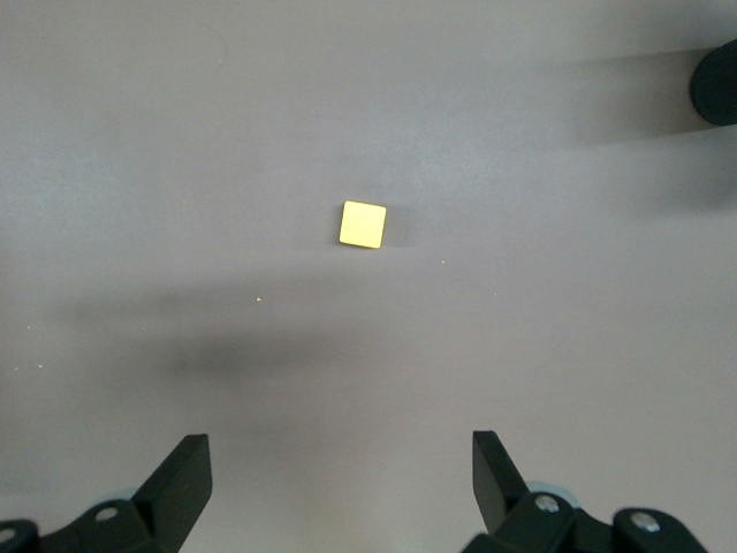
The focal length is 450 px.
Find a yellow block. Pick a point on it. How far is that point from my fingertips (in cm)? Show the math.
Where the fingertips would meet: at (341, 440), depth ~ 16.4 cm
Yellow block: at (362, 229), depth ~ 53.5 cm
Ahead = object depth - fingertip depth = 53.5 - 16.4 = 37.1 cm
Right of the fingertips ~ 0.0 cm
Down from the fingertips ~ -11.8 cm
Total distance = sqrt(ahead**2 + right**2 + down**2) = sqrt(37.1**2 + 0.0**2 + (-11.8)**2) = 38.9 cm
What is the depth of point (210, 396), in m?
0.61
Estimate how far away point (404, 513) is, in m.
0.64
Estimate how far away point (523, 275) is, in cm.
58.4
